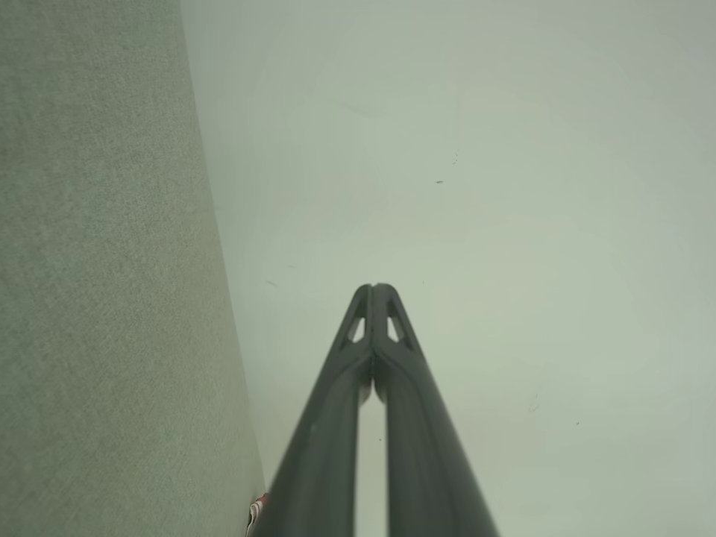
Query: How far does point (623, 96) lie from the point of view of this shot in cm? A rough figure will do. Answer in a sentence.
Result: As far as I can tell, point (623, 96) is 39 cm from the camera.
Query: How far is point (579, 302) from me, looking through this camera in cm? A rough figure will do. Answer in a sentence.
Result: As far as I can tell, point (579, 302) is 55 cm from the camera.
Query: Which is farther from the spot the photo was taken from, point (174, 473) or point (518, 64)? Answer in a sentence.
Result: Ranking point (174, 473) and point (518, 64) by depth, the farther comes out as point (518, 64).
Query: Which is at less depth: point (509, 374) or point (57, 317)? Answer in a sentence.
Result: Comparing point (509, 374) and point (57, 317), the smaller distance from the camera belongs to point (57, 317).
